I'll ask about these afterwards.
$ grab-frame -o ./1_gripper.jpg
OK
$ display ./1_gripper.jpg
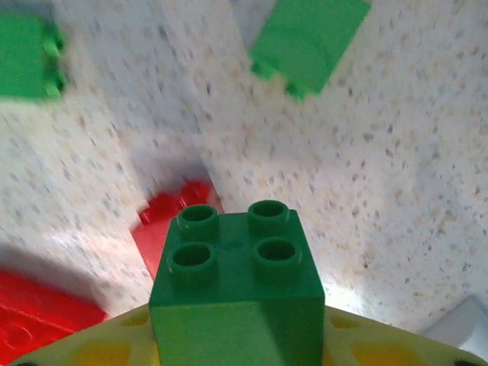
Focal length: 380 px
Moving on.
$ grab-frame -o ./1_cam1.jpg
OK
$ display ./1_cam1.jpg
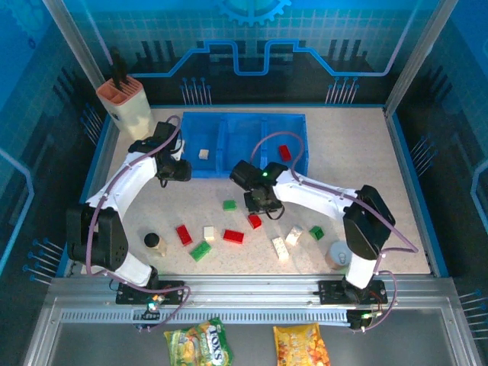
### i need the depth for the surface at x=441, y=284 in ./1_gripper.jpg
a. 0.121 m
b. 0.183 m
b

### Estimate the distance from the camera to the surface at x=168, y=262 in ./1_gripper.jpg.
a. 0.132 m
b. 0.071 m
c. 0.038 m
b

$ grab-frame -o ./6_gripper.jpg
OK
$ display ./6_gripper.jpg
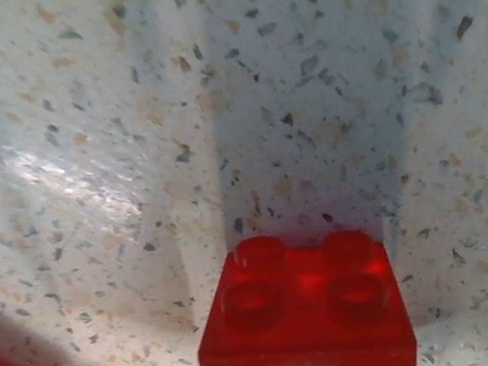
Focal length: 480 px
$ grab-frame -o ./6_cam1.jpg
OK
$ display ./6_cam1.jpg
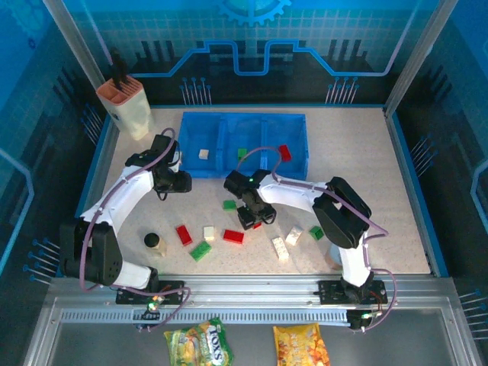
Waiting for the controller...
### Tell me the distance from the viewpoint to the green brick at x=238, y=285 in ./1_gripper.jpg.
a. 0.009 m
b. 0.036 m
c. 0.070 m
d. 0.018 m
c

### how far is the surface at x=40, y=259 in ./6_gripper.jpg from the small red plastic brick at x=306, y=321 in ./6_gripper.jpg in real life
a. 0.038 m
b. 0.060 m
b

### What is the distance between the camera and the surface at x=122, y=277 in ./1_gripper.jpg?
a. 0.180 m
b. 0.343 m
a

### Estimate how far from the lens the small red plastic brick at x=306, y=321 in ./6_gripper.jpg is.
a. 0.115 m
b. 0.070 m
b

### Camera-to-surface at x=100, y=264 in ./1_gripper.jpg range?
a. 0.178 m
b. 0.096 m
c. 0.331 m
a

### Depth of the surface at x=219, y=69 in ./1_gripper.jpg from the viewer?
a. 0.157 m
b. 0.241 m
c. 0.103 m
a

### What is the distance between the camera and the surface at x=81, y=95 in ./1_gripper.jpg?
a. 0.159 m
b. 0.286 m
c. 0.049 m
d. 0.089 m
a

